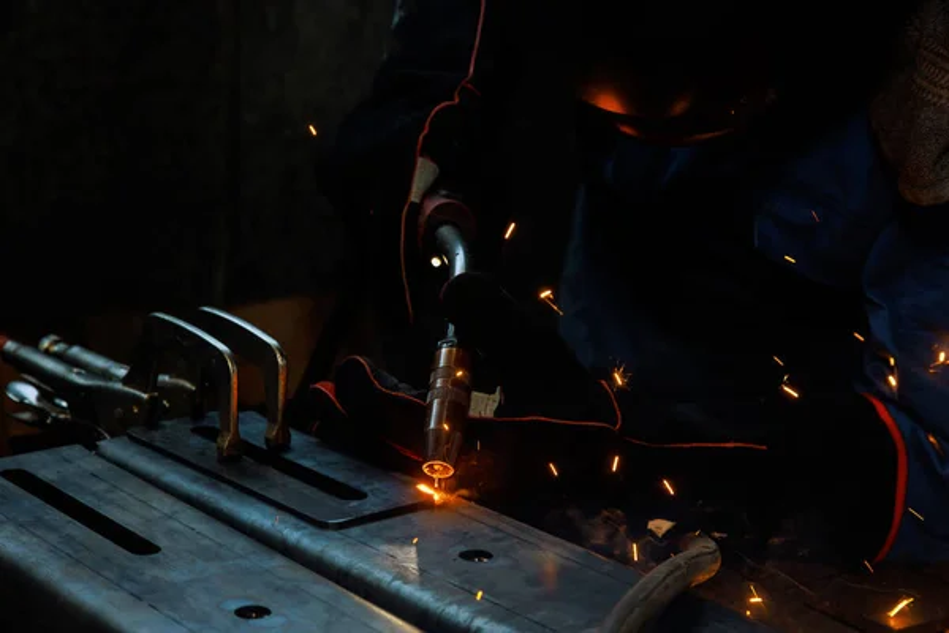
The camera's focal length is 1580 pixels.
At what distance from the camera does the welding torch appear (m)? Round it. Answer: 0.96 m.
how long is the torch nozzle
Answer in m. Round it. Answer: 0.08 m.
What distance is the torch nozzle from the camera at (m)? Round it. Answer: 0.93 m.
